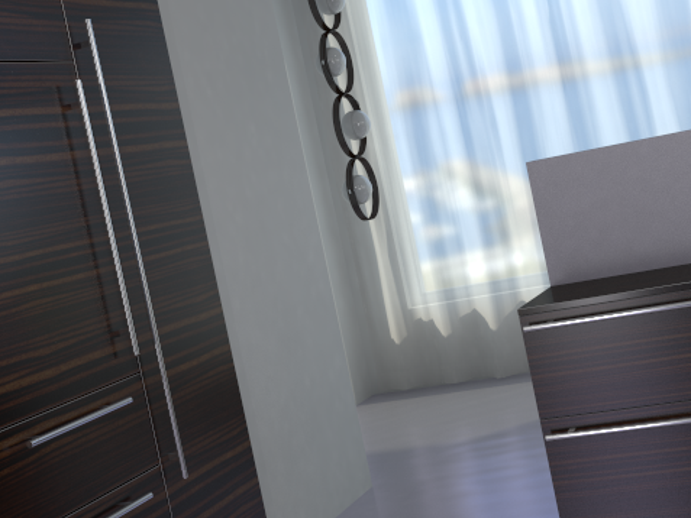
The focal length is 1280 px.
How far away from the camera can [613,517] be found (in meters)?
4.05

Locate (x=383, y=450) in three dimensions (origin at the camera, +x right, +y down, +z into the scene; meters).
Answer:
(0.19, 0.96, 6.47)

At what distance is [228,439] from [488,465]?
1556 millimetres

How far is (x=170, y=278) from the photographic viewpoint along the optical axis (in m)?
4.40

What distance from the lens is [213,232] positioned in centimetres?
485

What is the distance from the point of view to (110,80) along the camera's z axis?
14.0 ft

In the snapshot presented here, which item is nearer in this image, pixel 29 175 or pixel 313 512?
pixel 29 175

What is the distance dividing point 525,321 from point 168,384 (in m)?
1.19

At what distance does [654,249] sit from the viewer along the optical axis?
4.35 meters

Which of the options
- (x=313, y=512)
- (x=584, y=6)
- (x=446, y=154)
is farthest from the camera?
(x=446, y=154)

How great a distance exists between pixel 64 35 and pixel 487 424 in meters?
3.32

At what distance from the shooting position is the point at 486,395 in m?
7.31

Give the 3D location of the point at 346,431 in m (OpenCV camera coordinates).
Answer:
(0.01, 0.75, 5.63)

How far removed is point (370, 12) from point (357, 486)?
3.25 meters

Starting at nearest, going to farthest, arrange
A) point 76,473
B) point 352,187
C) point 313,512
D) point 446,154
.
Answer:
1. point 76,473
2. point 313,512
3. point 352,187
4. point 446,154

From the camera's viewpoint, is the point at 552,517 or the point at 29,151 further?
the point at 552,517

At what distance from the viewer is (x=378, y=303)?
7958 millimetres

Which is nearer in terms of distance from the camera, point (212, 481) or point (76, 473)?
point (76, 473)

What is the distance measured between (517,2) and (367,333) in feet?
7.42

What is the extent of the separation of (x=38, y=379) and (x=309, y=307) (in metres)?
1.95

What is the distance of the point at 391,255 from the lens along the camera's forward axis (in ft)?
25.8

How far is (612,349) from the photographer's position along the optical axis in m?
3.97

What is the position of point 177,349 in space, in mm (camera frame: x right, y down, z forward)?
(-559, 302, 4372)
